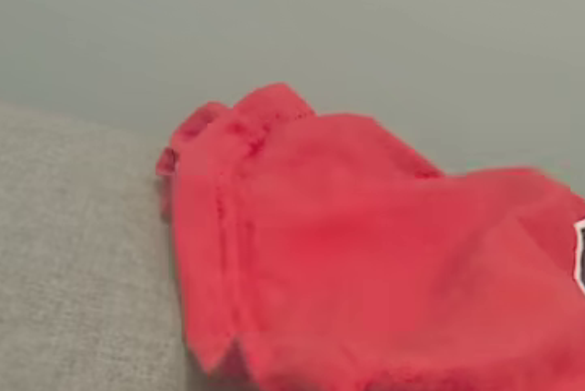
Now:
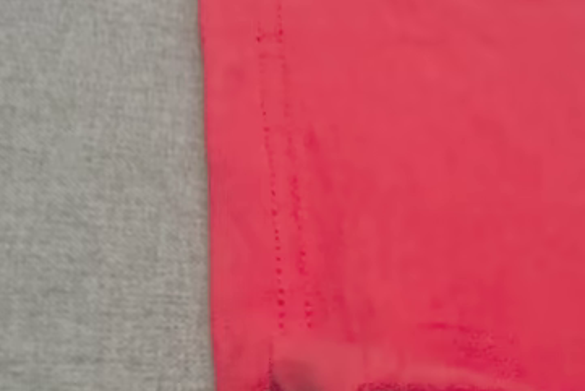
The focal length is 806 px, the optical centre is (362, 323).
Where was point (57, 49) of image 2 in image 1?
out of view
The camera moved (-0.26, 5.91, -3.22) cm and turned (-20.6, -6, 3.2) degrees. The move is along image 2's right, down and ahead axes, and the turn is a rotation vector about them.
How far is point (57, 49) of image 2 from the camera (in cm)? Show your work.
Match in image 1: out of view, so can't triangulate
Depth by eye ≈ 16.3 cm
